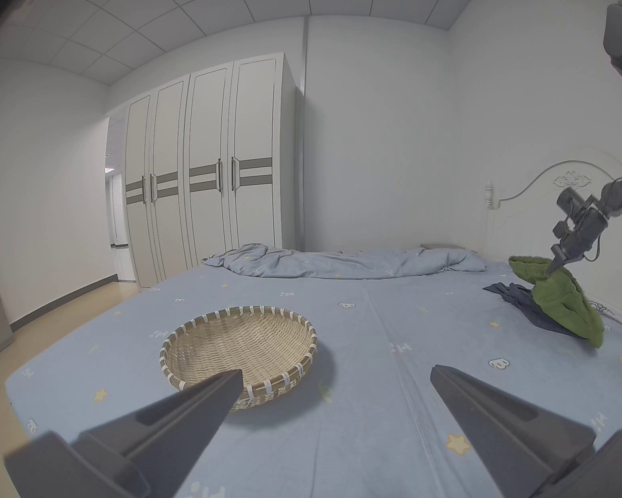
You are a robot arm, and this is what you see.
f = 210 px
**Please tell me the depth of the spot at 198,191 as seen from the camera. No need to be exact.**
approx. 1.48 m

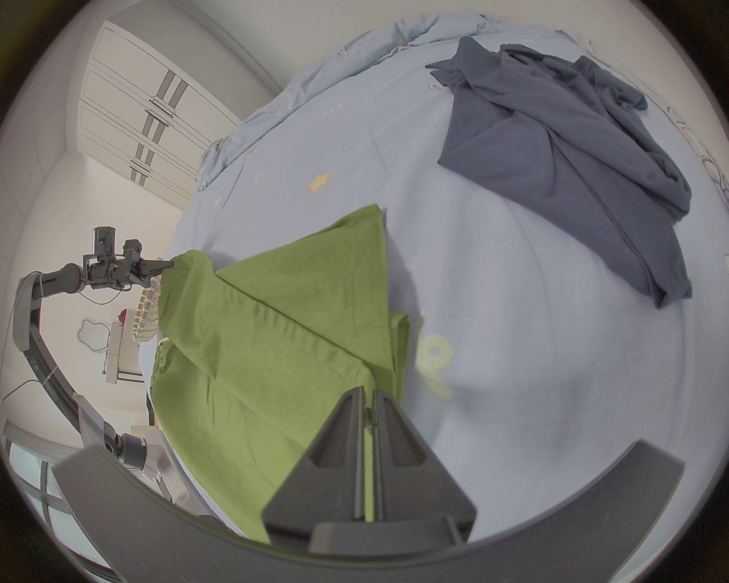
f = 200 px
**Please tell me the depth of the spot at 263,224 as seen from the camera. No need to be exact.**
approx. 0.25 m

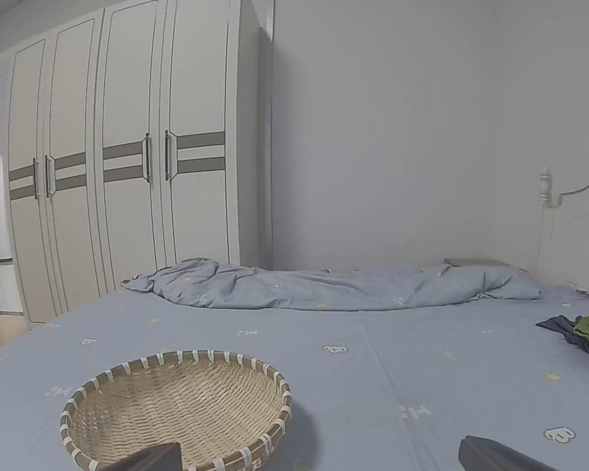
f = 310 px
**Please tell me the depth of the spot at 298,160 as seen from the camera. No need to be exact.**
approx. 1.90 m

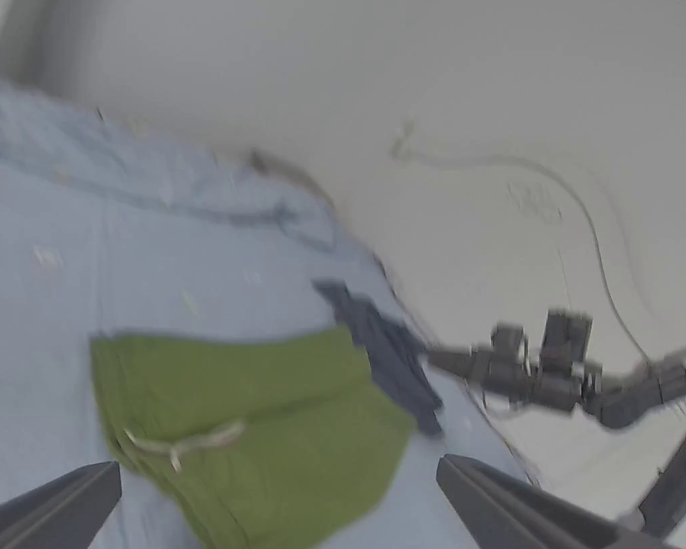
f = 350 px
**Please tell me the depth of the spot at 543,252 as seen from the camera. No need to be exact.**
approx. 0.99 m

